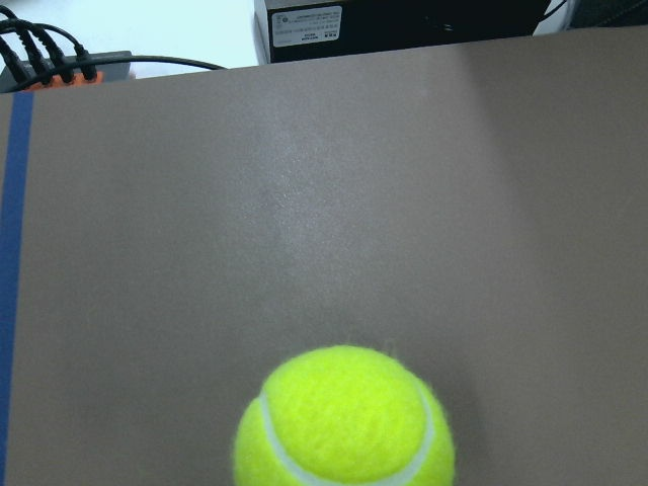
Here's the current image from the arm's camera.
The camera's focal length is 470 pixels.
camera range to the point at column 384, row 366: 14.3 centimetres.
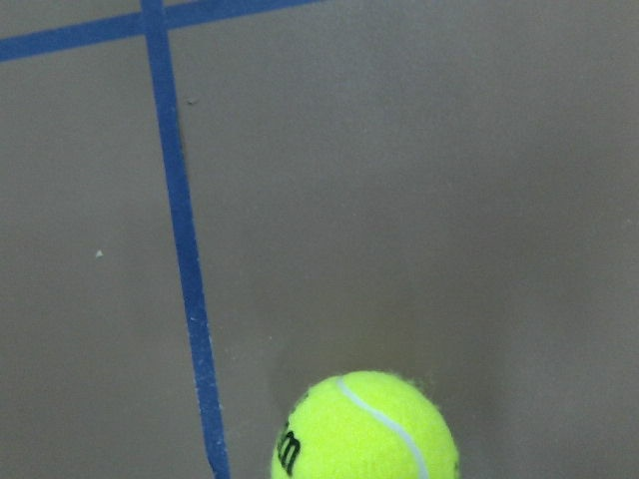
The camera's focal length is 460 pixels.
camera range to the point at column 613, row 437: 19.6 centimetres.
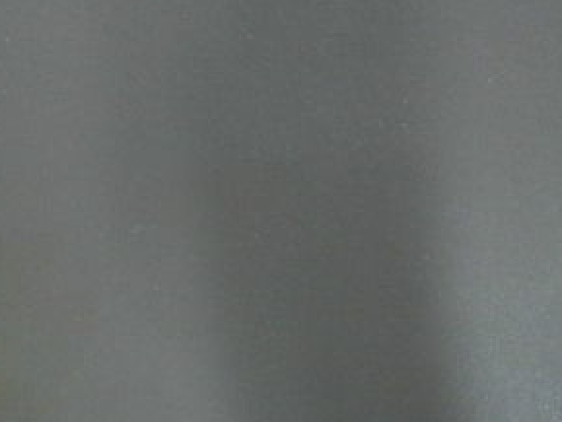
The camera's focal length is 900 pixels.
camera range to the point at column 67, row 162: 37.5 centimetres.
